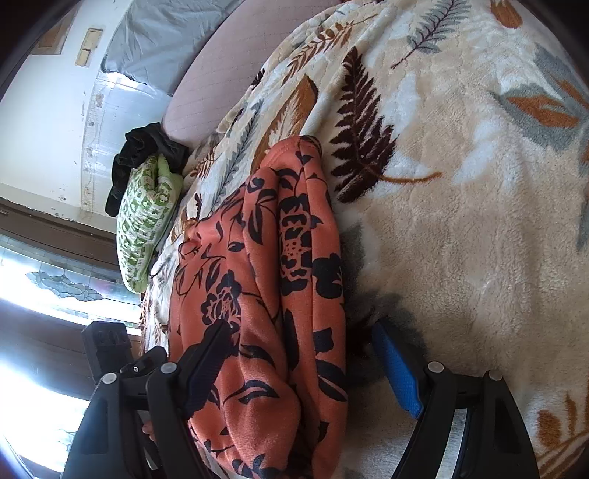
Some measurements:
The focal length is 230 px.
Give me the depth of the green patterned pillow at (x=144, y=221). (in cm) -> About 54.1 cm from the camera.
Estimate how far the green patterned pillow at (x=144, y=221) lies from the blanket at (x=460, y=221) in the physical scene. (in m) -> Approximately 0.701 m.
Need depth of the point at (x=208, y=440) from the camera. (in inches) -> The point at (x=208, y=440) sits about 4.4 in away.
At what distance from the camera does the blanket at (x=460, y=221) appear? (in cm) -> That's 9.0 cm.
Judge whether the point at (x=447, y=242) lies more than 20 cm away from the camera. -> Nope
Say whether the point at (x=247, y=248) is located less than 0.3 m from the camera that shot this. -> Yep
